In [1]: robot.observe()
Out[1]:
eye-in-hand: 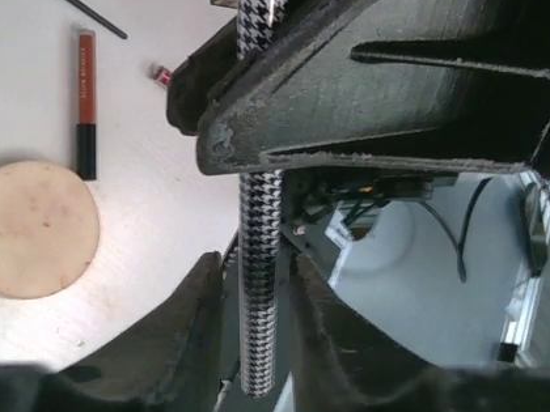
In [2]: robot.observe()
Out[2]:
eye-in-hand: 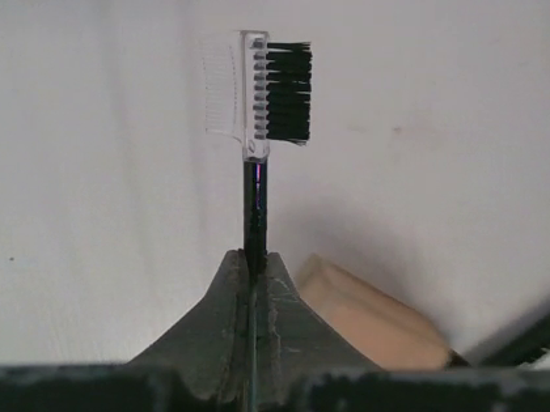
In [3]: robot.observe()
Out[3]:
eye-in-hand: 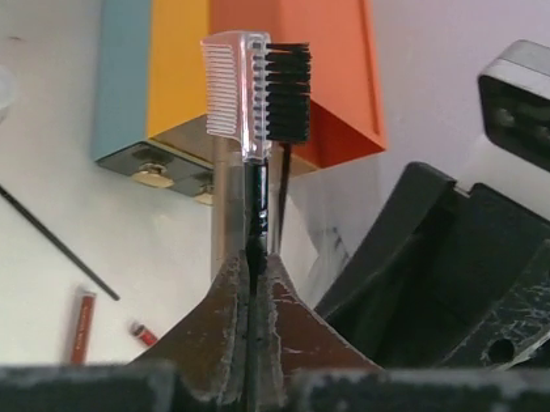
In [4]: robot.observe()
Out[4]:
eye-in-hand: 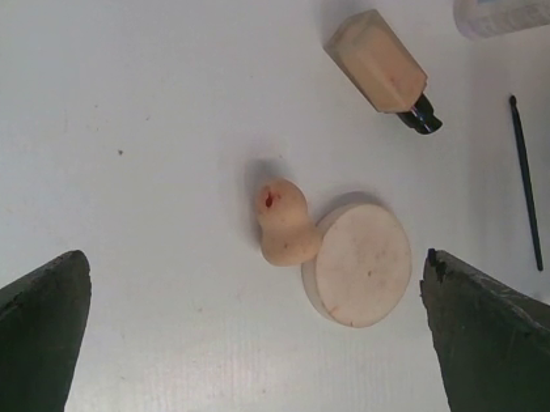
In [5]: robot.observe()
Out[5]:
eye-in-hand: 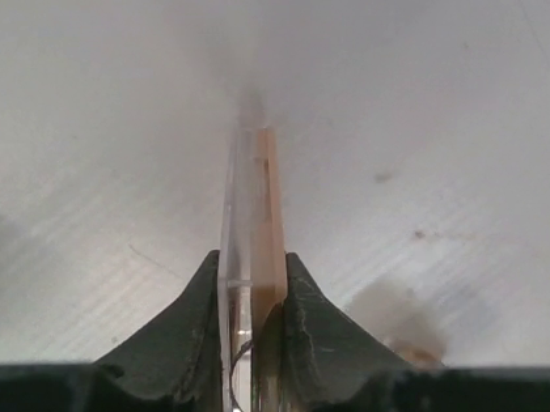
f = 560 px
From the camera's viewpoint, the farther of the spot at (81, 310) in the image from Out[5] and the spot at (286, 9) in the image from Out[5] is the spot at (81, 310) in the image from Out[5].
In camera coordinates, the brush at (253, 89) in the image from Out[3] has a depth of five inches.
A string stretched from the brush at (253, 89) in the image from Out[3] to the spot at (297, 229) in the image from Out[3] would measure twenty-six inches.
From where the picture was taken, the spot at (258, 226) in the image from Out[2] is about five inches away.
